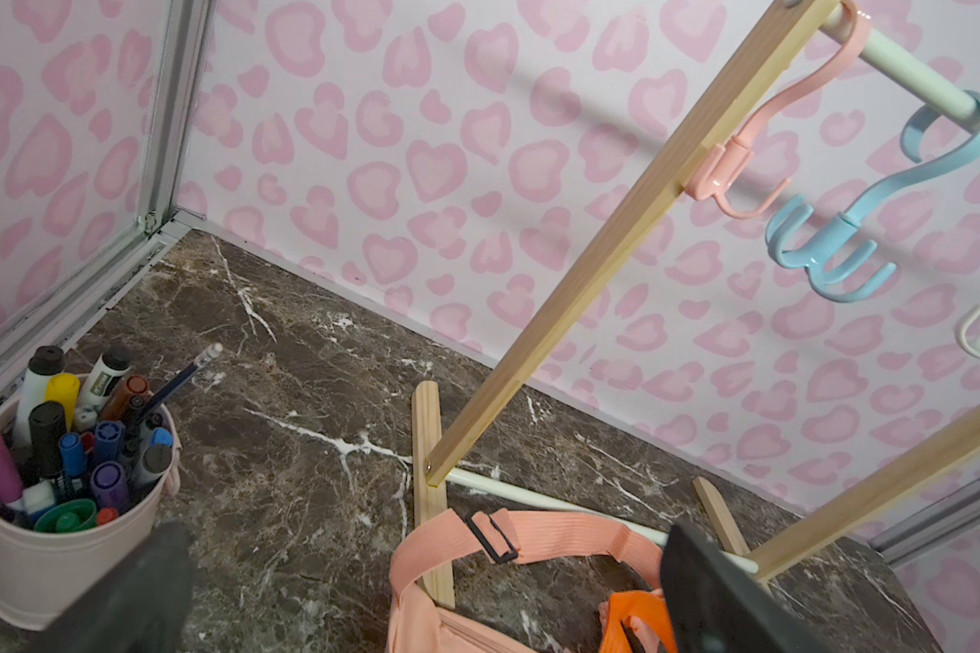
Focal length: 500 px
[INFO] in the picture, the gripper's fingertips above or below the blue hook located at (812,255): Below
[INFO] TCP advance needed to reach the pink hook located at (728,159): 22.5 cm
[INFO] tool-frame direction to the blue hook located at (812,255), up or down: Down
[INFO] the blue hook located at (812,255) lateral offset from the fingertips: Right: 25.9 cm
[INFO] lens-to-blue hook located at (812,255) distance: 33.0 cm
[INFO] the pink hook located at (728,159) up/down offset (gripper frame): Up: 0.7 cm
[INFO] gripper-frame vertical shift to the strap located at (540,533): Down: 34.8 cm
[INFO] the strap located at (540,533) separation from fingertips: 44.9 cm
